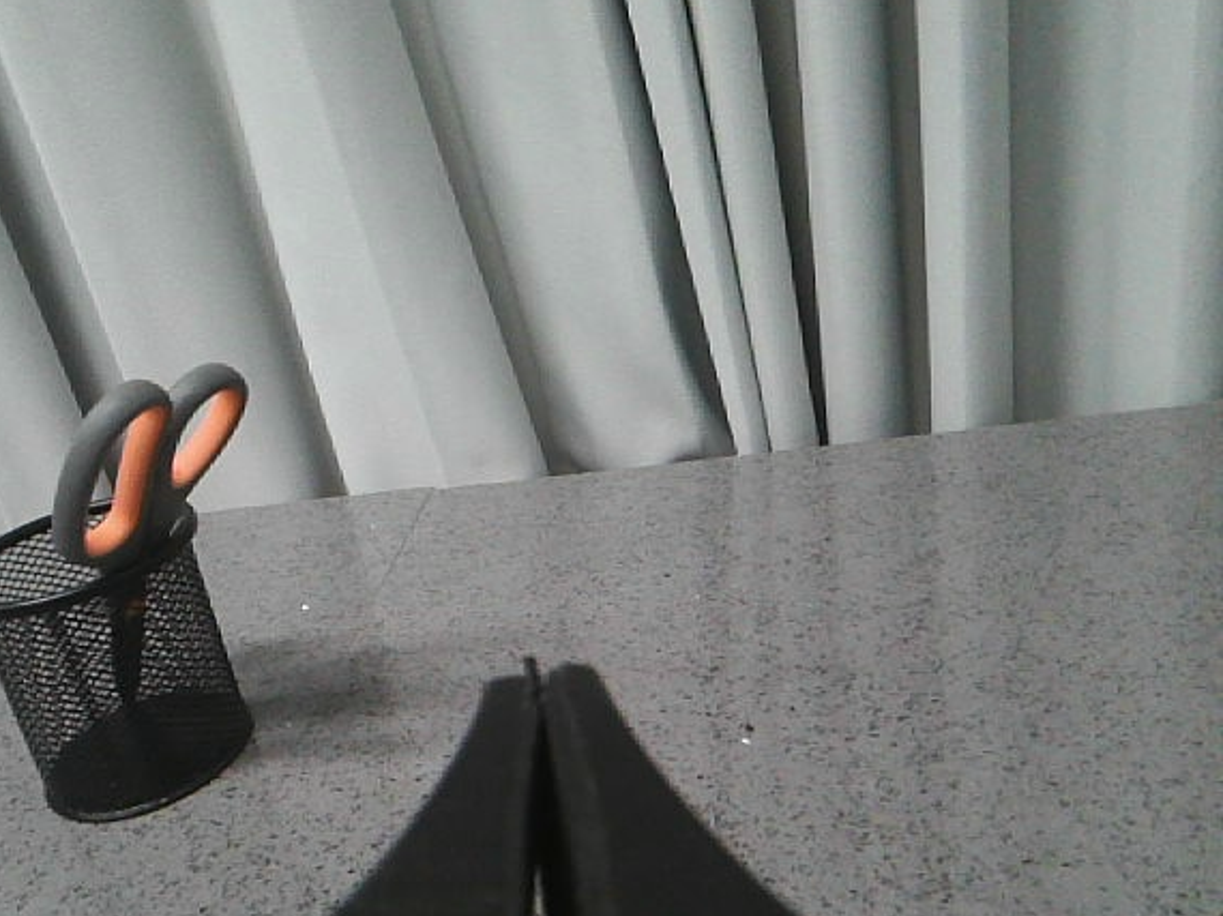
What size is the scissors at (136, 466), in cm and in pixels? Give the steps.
Actual size ≈ 6.9 cm
Opposite edges: (84, 563), (185, 376)
Apparent size = sqrt((185 - 84)^2 + (563 - 376)^2) = 213 px
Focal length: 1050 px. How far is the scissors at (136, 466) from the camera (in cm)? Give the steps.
Depth = focal length * actual size / apparent size = 1050 * 6.9 / 213 = 34.0 cm
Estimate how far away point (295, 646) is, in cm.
49.9
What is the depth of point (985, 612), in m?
0.428
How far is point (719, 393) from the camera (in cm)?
64.9
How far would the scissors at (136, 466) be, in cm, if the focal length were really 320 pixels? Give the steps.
Depth = focal length * actual size / apparent size = 320 * 6.9 / 213 = 10.4 cm
